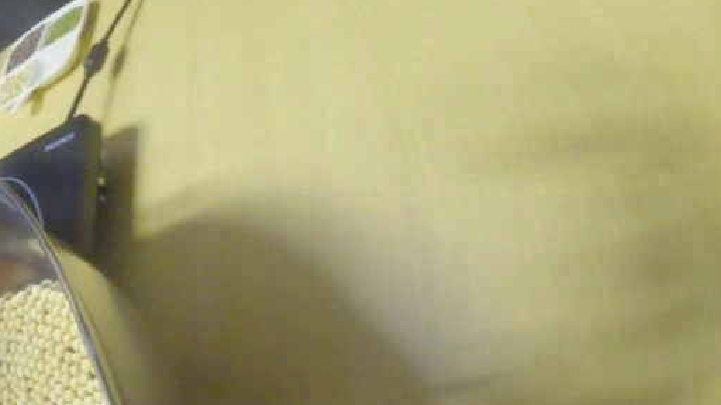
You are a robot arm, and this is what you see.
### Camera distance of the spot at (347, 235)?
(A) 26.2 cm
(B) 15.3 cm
(A) 26.2 cm

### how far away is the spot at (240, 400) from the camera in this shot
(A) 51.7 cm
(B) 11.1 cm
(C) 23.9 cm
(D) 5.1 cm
(C) 23.9 cm

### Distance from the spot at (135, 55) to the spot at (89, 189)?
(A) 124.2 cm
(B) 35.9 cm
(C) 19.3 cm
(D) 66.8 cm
(C) 19.3 cm

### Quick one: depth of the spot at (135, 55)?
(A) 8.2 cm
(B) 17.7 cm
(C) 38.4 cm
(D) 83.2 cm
(C) 38.4 cm

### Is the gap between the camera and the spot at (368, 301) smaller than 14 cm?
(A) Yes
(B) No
(B) No

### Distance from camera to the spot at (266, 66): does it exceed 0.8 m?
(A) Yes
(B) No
(B) No

